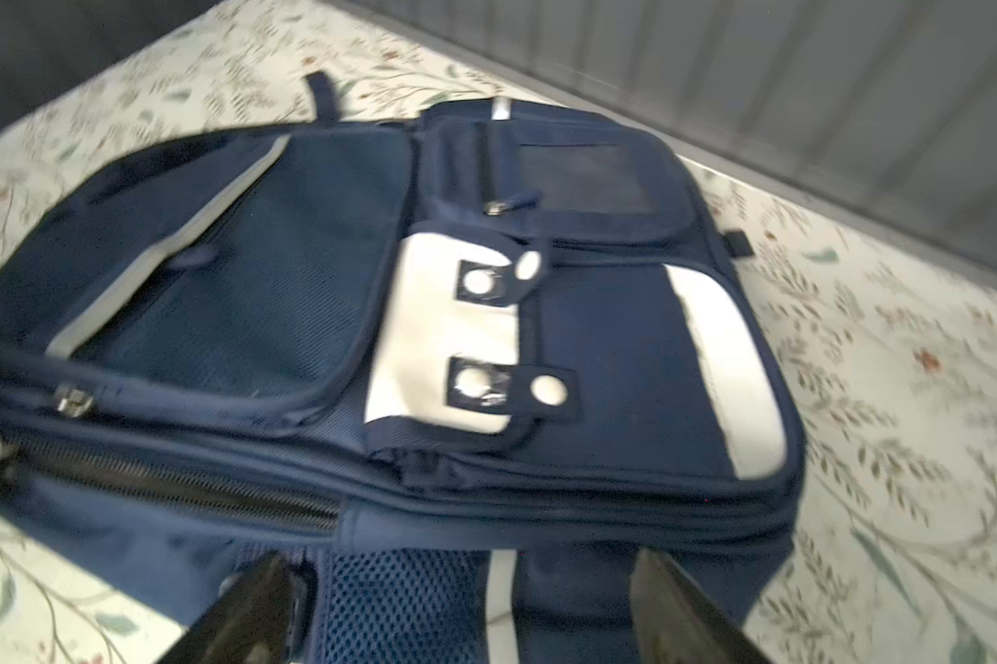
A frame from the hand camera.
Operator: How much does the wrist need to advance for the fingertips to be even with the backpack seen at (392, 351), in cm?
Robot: 11.6 centimetres
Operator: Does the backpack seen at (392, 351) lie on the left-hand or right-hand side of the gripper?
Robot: left
